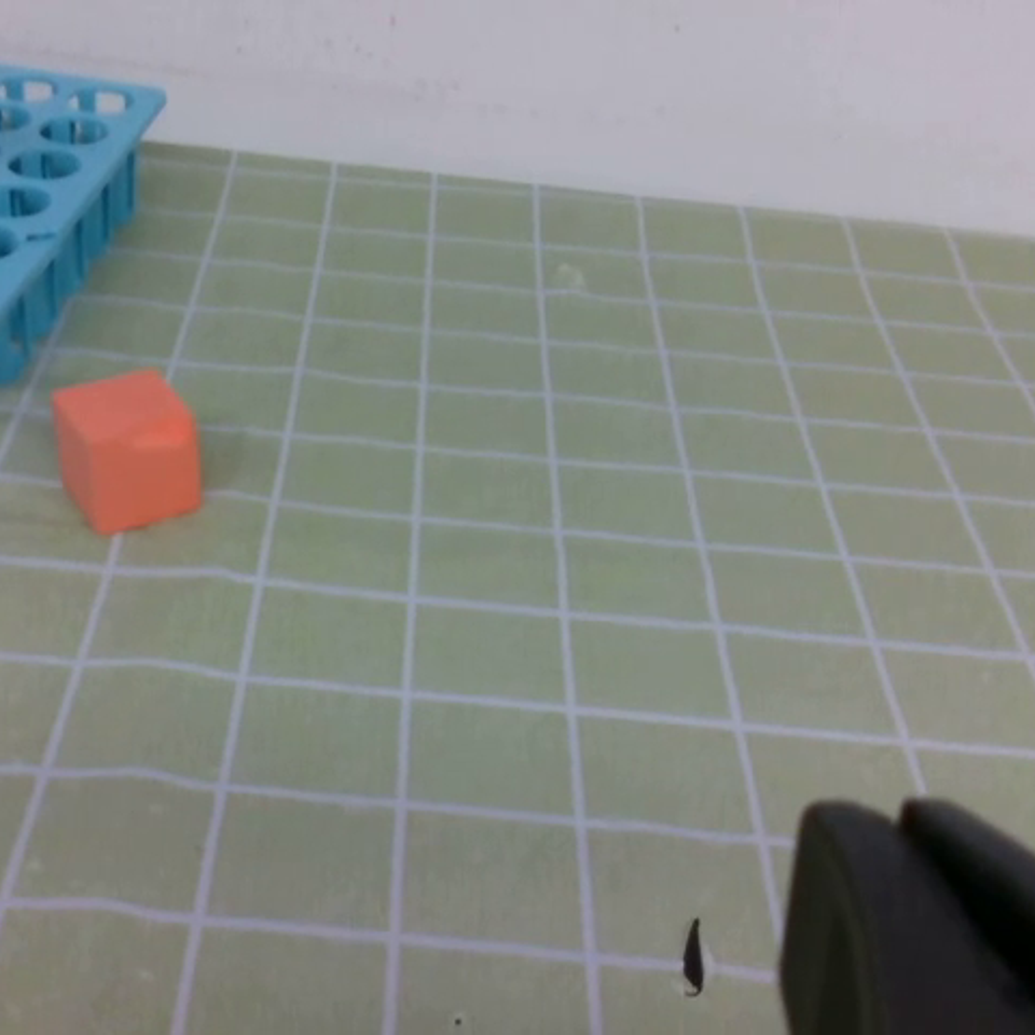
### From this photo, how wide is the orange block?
Roughly 4.8 centimeters.

